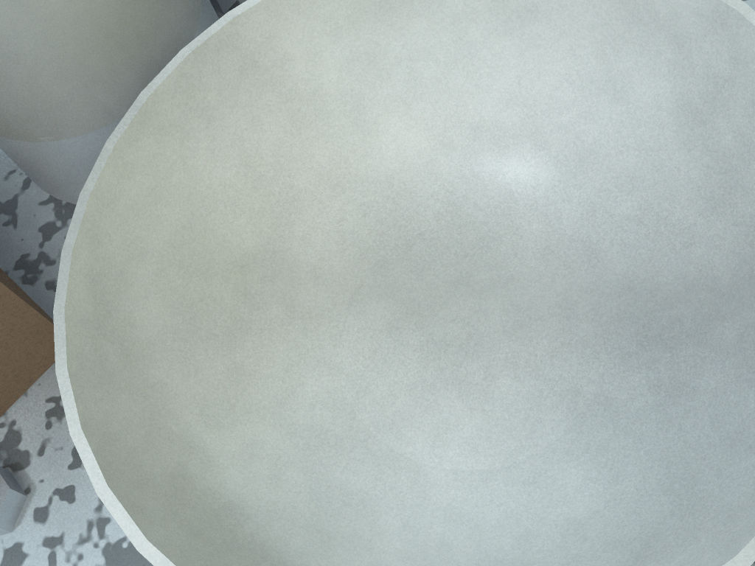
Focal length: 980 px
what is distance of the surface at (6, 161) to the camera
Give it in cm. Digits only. 35.6
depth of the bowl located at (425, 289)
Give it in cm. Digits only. 29.4
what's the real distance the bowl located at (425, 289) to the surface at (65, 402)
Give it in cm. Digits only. 11.2
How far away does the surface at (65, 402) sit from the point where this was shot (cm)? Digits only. 23.0
